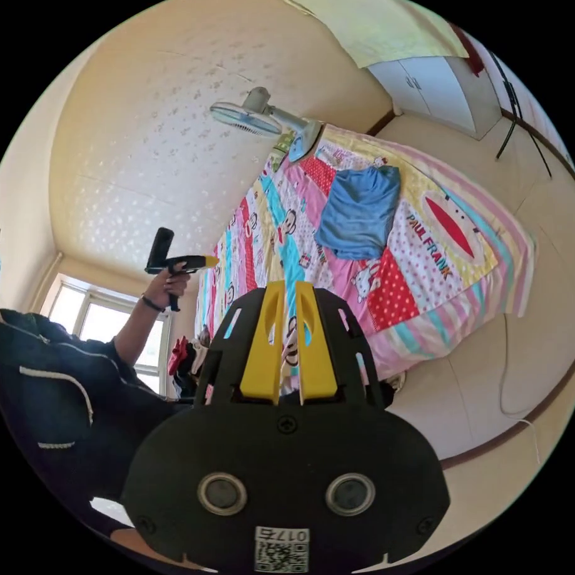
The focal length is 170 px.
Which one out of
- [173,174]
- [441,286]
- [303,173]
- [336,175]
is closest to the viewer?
[441,286]

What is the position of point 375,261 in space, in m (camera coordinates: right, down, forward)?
(0.224, -0.065, 0.406)

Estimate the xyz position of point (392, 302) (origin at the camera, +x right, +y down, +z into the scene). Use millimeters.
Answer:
(233, 33, 344)

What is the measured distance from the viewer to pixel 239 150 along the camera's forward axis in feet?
3.634

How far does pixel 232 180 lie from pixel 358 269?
140.0 centimetres

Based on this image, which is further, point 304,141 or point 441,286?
point 304,141

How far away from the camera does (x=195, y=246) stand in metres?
1.788

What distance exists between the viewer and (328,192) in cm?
59.6

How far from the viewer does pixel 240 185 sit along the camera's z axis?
1.355 m

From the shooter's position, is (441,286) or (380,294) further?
(380,294)

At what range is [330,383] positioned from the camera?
0.061 meters

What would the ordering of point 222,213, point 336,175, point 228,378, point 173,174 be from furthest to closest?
1. point 222,213
2. point 173,174
3. point 336,175
4. point 228,378

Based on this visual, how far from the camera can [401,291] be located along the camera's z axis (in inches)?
13.05

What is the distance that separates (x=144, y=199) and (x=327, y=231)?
1757 mm

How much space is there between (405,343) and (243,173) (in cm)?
158.2

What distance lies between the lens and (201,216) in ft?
4.967

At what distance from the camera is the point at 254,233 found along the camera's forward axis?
1080 mm

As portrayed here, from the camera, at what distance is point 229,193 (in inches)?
55.12

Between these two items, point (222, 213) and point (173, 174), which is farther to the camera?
point (222, 213)

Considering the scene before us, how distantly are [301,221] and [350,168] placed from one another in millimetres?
288

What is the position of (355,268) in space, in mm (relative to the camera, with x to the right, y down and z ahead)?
(185, -51, 453)

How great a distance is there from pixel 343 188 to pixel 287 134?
92.8cm

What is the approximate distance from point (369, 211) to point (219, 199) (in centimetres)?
145.2
